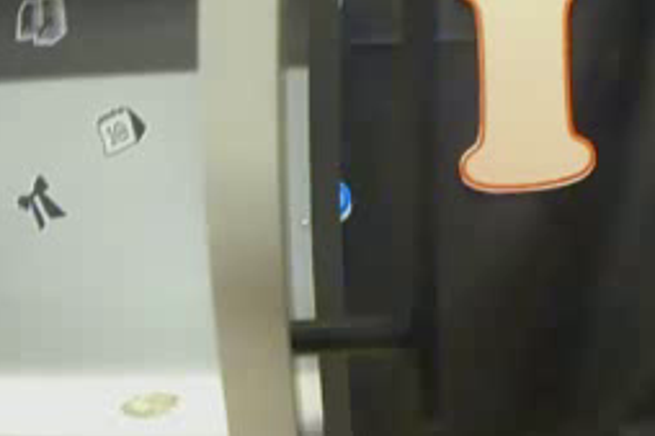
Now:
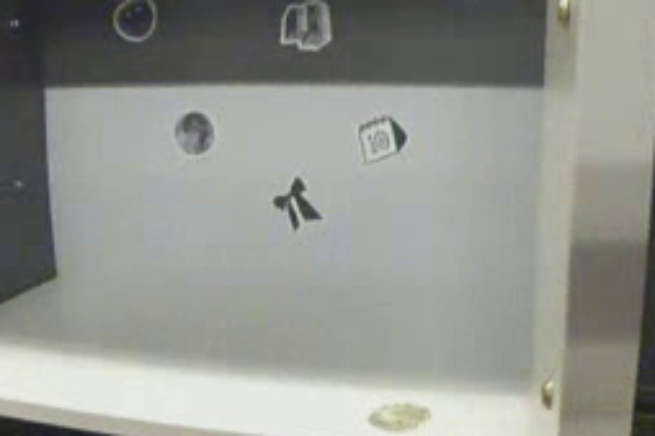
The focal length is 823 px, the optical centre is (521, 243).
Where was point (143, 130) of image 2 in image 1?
out of view
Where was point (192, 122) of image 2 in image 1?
out of view
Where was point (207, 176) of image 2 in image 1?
out of view
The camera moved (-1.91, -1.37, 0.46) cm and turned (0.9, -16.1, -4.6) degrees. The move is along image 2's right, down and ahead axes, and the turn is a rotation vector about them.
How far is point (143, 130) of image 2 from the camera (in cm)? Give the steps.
Match in image 1: out of view, so can't triangulate
Estimated depth ≈ 53.2 cm
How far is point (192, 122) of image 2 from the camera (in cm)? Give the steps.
Match in image 1: out of view, so can't triangulate
Estimated depth ≈ 53.3 cm
